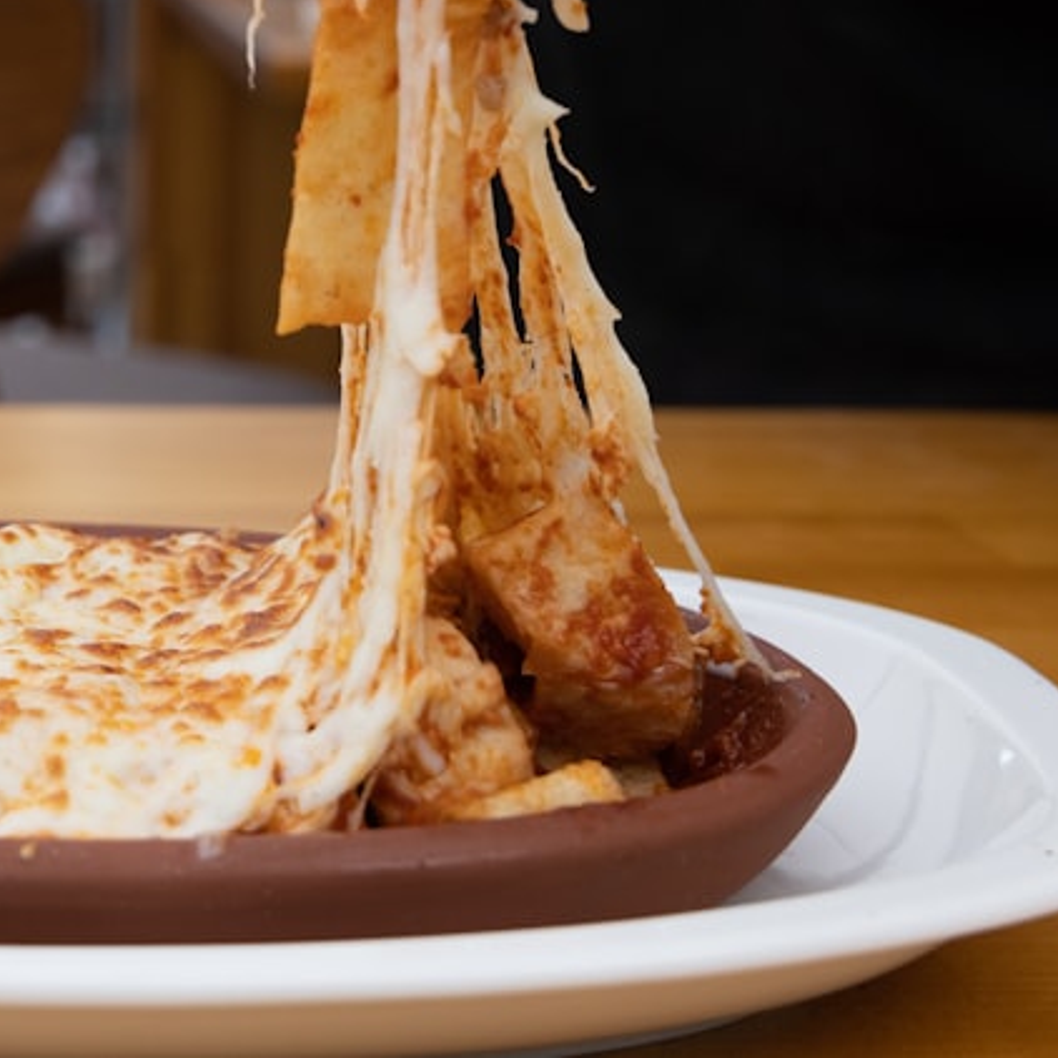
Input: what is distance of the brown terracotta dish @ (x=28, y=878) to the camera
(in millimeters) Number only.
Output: 546
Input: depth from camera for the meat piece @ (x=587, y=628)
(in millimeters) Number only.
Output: 604
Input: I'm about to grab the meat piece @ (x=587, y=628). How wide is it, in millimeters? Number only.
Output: 27
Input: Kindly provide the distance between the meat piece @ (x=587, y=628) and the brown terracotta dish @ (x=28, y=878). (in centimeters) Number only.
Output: 11.2
